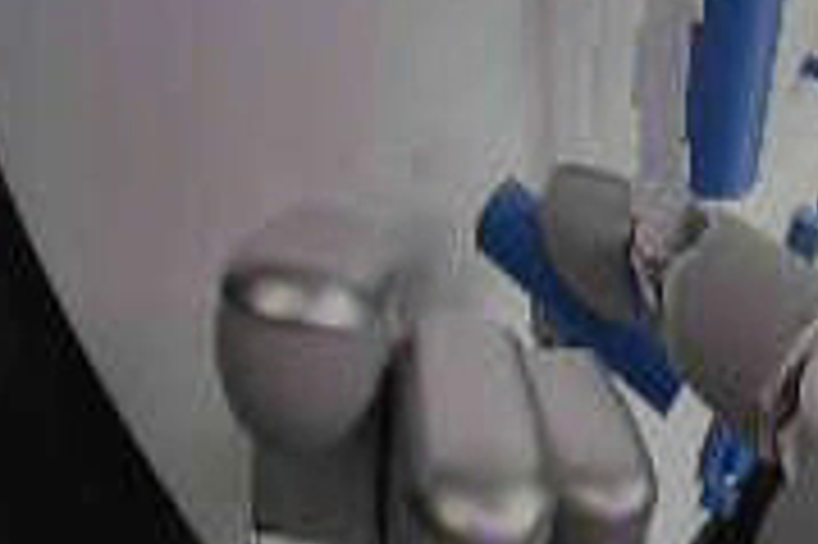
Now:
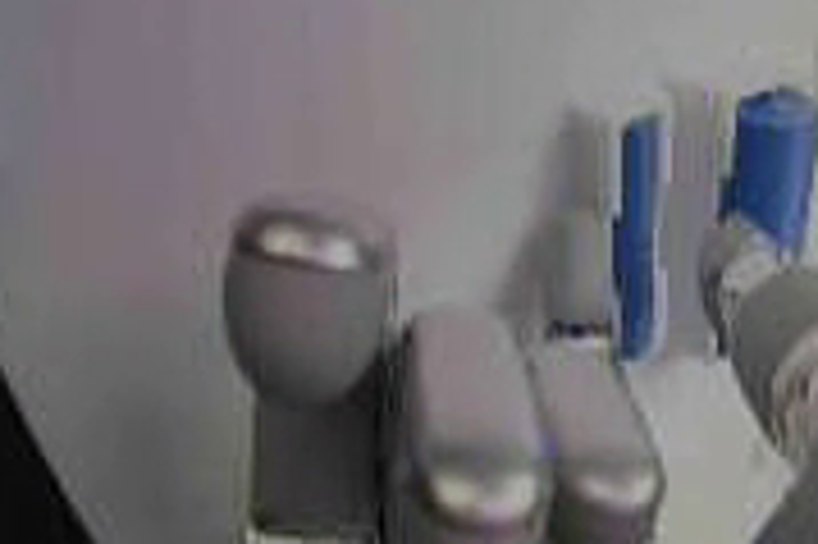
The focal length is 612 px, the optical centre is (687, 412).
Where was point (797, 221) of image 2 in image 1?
[764, 67]
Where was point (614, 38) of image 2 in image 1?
out of view
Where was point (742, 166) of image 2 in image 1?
[712, 12]
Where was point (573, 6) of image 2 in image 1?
out of view
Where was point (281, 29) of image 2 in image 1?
out of view
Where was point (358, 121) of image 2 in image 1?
out of view
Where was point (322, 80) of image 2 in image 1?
out of view
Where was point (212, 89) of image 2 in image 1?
out of view
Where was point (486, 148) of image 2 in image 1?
out of view
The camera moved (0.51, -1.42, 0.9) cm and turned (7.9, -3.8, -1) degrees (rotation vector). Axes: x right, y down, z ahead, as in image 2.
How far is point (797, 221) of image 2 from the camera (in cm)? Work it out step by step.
Same point in image 1: (764, 67)
Lens distortion: too large to triangulate
Estimated depth ≈ 16.0 cm
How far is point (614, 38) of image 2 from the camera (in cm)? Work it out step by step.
Same point in image 1: out of view, so can't triangulate
Estimated depth ≈ 12.6 cm
